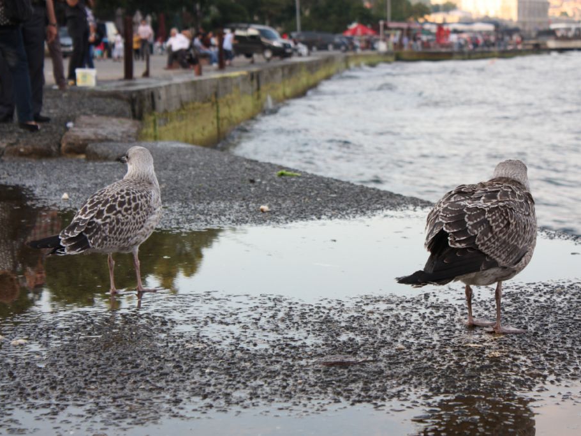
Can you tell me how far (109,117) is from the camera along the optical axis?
40.4ft

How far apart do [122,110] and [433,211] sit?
882 cm

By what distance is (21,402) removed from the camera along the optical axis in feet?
12.2

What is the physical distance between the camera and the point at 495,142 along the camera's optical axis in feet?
67.0

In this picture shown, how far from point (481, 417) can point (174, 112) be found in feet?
39.4

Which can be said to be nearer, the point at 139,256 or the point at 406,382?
the point at 406,382

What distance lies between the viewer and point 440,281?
4.22 meters

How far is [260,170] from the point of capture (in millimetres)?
9786

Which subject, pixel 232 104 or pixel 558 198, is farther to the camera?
pixel 232 104

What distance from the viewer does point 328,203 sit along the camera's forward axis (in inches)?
319

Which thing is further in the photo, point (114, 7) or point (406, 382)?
point (114, 7)

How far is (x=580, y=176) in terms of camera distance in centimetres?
1483

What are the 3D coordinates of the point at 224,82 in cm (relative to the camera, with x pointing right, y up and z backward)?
(-153, 315, -2046)

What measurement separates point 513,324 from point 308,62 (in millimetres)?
36180

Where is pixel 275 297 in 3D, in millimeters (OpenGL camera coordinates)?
(-91, -474, -5236)

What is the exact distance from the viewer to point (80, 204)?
799 cm

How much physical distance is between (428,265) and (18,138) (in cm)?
769

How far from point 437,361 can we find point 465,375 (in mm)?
186

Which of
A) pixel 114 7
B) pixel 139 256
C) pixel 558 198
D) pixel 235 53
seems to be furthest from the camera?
pixel 114 7

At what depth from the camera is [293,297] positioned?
525cm

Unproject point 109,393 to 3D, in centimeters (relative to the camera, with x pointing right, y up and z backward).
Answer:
(-78, -76, -381)

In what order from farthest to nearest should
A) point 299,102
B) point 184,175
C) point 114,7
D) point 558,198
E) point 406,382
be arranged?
point 114,7 → point 299,102 → point 558,198 → point 184,175 → point 406,382

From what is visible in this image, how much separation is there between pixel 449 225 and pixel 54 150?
7594mm
